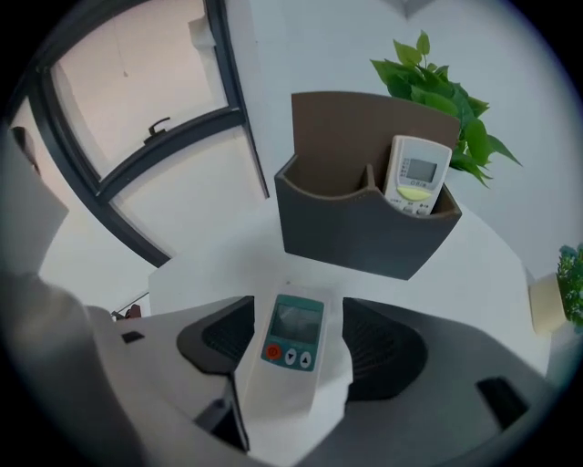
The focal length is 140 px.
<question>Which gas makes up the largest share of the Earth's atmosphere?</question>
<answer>Nitrogen</answer>
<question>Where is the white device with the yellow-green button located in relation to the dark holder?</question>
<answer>The white device is standing inside the right-hand compartment of the dark holder.</answer>
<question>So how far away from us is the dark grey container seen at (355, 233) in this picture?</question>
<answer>About 11.6 centimetres.</answer>
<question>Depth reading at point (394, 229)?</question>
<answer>About 9.9 centimetres.</answer>
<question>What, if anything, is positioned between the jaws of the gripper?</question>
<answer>A white and teal handheld remote-like device.</answer>
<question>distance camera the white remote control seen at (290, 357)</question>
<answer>About 9.5 centimetres.</answer>
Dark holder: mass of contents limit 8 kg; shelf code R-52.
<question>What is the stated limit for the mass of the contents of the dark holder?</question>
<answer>8 kg</answer>
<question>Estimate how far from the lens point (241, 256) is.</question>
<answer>About 18.4 centimetres.</answer>
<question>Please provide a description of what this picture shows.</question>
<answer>A gripper with dark pads is positioned around a white and teal handheld device on a white surface, with a dark holder containing a white remote, green foliage and a dark-framed window beyond.</answer>
